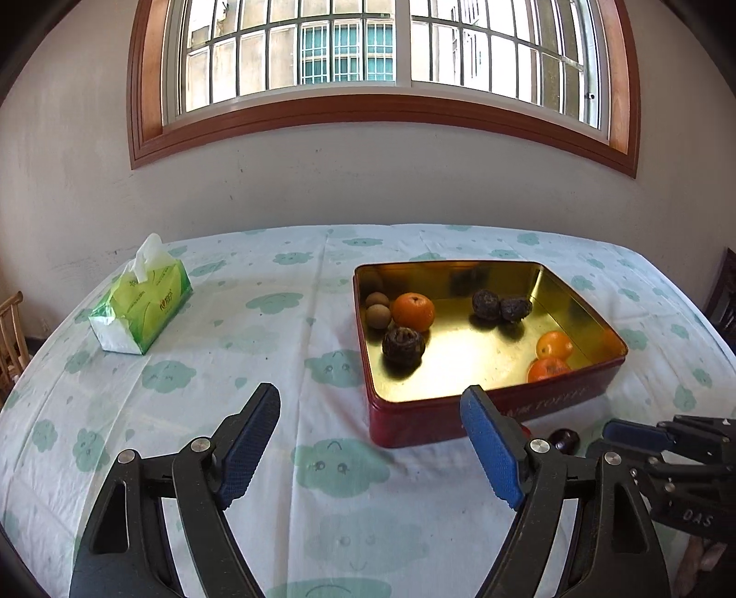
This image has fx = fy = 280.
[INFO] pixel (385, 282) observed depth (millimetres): 306
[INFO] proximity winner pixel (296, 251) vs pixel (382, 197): pixel (296, 251)
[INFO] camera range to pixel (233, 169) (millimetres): 579
